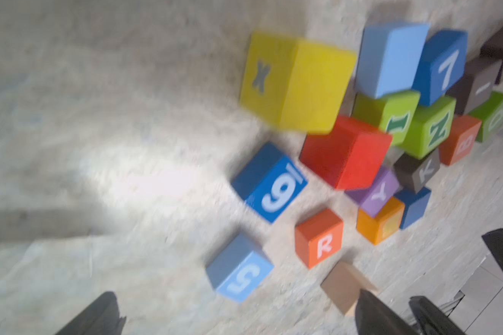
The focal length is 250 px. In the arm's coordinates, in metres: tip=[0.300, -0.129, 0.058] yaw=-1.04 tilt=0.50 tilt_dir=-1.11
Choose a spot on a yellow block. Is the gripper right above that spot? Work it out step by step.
Yellow block: pixel (377, 227)
Spot straight below the gripper: (196, 222)
Offset right in the image ≈ 0.129 m
Offset up in the image ≈ -0.047 m
Image right, in the arm's axes = (cos(yaw), sin(yaw)) = (cos(-1.04), sin(-1.04)) = (0.506, -0.862)
Image up, in the arm's axes = (-sin(yaw), cos(yaw)) = (0.862, 0.506)
Move = offset right * image right + offset up * image up = 0.129 * (0.506, -0.862) + (-0.047) * (0.862, 0.506) = (0.025, -0.135) m
Target = tip + move = (0.300, -0.129) + (0.025, -0.135) = (0.325, -0.264) m
Length of the move = sqrt(0.025^2 + (-0.135)^2) = 0.137 m
Lined up (within 0.02 m)? 0.137 >= 0.02, so no
